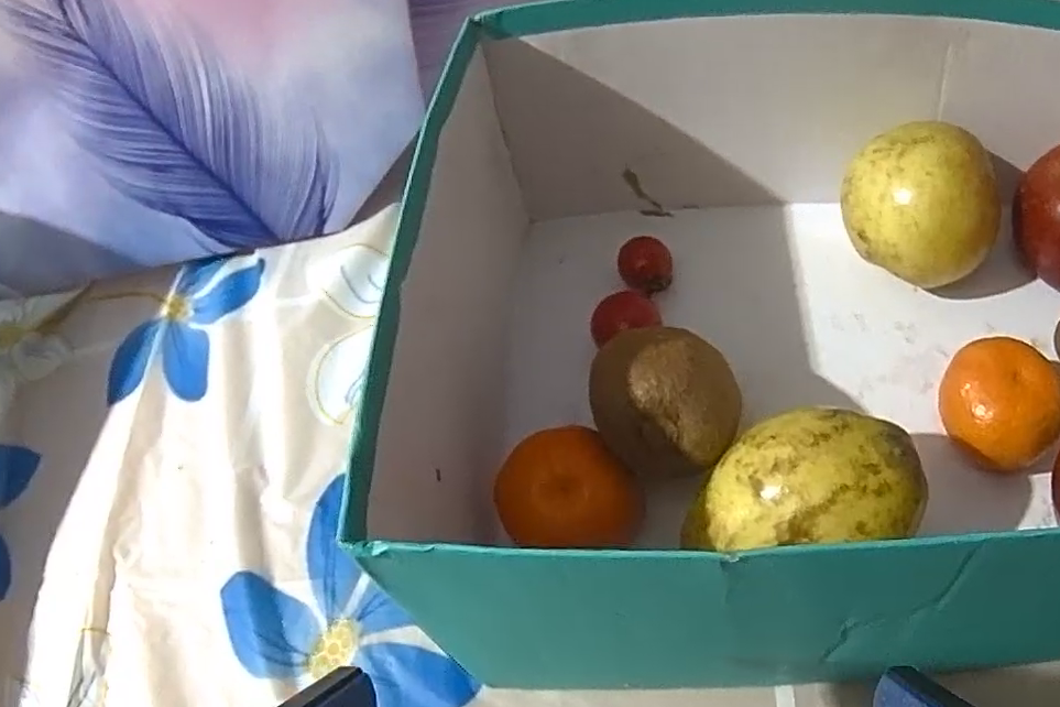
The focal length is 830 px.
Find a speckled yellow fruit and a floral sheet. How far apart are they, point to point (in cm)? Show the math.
Speckled yellow fruit: at (806, 477), depth ≈ 21.1 cm
Floral sheet: at (66, 507), depth ≈ 31.1 cm
Offset across the image ≈ 29.9 cm
Depth offset = 31.1 - 21.1 = 10.0 cm
Distance = sqrt(offset across the image^2 + depth offset^2) = sqrt(29.9^2 + 10.0^2) = 31.5 cm
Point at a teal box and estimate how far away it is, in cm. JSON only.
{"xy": [702, 119], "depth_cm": 30.0}
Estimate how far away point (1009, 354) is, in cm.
24.8
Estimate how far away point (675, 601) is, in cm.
17.1
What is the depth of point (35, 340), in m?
0.357
